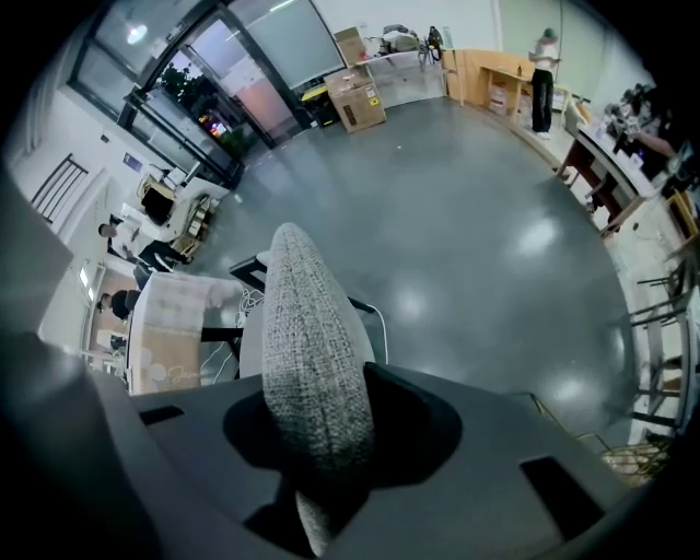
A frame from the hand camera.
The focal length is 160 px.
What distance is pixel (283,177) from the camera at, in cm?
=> That's 175.0 centimeters.
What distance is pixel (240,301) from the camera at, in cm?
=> That's 127.2 centimeters.
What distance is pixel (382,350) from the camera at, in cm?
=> That's 78.3 centimeters.
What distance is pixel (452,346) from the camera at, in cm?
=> That's 67.5 centimeters.
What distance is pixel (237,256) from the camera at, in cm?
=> That's 156.4 centimeters.
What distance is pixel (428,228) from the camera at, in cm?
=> That's 90.9 centimeters.
